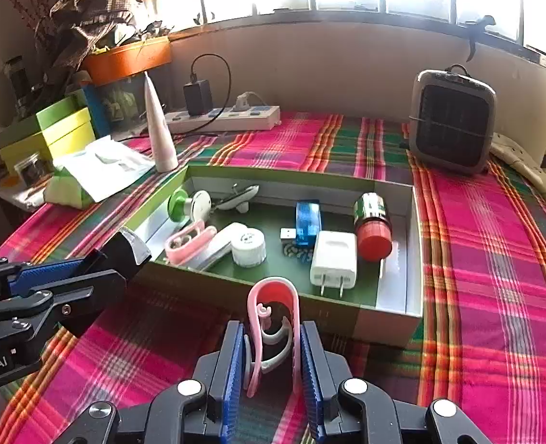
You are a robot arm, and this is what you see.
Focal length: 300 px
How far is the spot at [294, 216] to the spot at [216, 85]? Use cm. 53.7 cm
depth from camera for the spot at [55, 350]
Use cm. 17.6 cm
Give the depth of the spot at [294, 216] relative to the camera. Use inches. 11.2 in
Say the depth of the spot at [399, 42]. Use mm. 452 mm
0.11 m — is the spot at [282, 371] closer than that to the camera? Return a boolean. false
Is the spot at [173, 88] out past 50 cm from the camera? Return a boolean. true
